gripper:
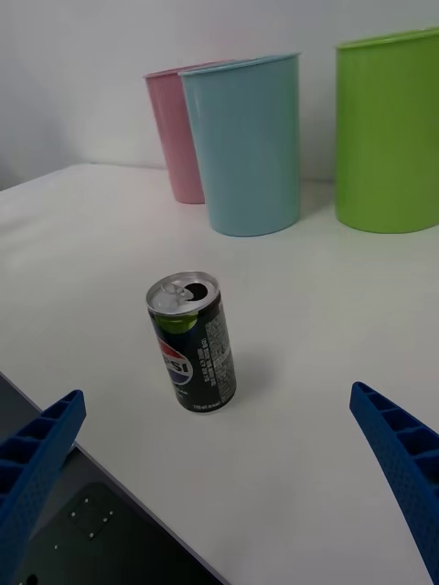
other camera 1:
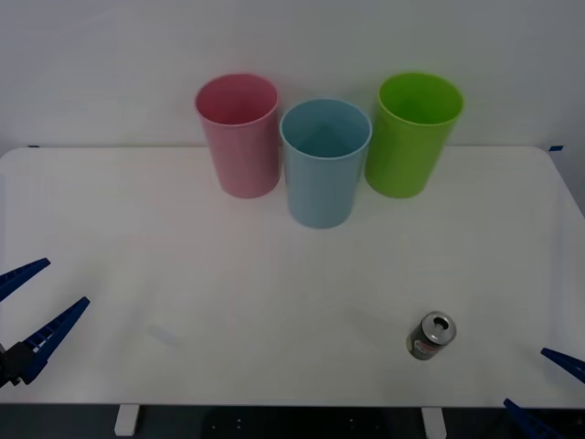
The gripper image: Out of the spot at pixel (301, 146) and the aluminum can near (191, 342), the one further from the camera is the spot at pixel (301, 146).
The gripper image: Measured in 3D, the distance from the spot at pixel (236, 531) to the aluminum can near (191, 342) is 117 mm.
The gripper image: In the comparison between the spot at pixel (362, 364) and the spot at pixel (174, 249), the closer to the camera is the spot at pixel (362, 364).
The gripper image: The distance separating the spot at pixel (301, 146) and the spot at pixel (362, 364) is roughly 506 mm.
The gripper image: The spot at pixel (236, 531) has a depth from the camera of 212 mm.
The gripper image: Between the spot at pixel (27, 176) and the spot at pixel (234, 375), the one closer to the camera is the spot at pixel (234, 375).
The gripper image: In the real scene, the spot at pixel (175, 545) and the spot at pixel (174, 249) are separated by 392 mm, point to point.
